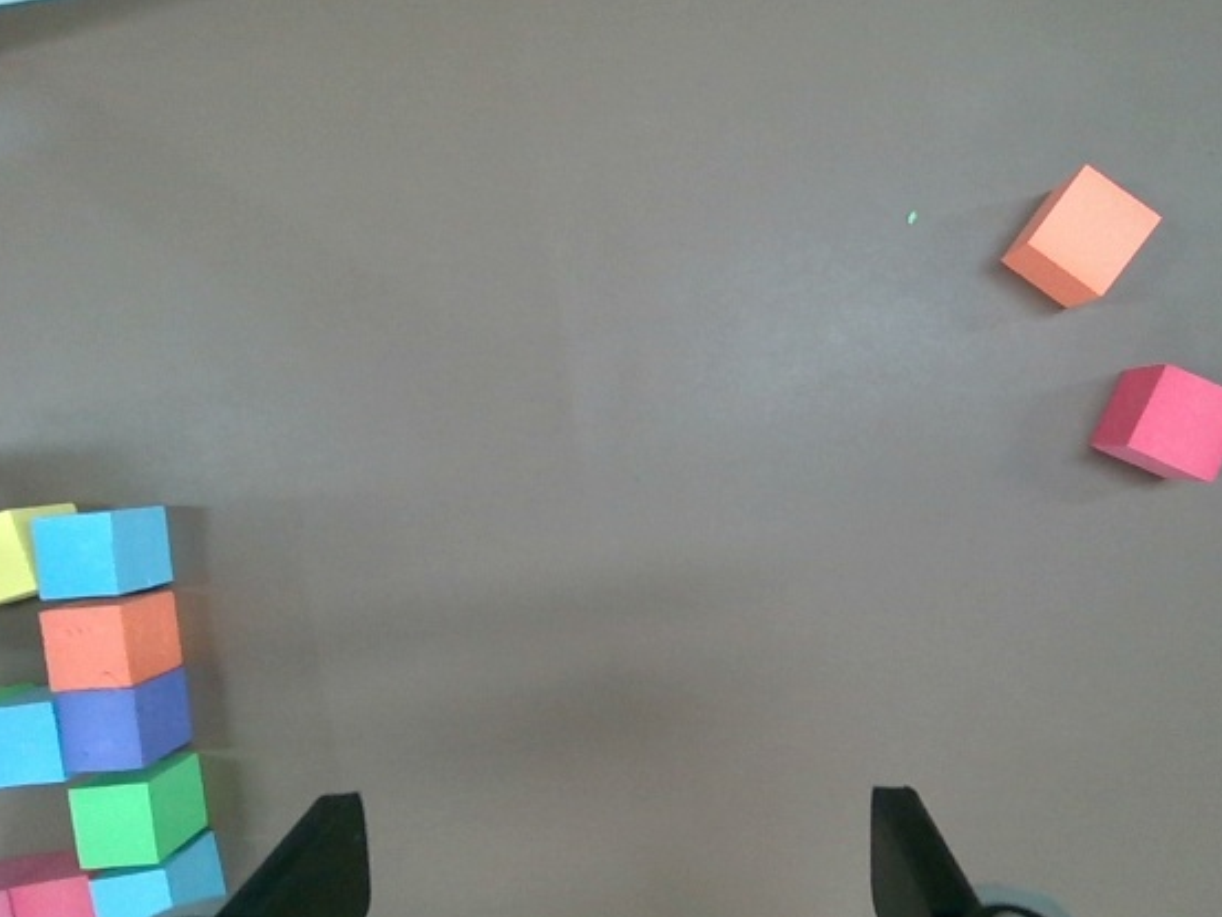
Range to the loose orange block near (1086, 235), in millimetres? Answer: 549
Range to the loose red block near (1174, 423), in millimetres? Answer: 559
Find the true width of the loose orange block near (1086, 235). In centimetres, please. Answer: 6.7
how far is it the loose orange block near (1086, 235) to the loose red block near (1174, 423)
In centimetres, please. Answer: 13.7
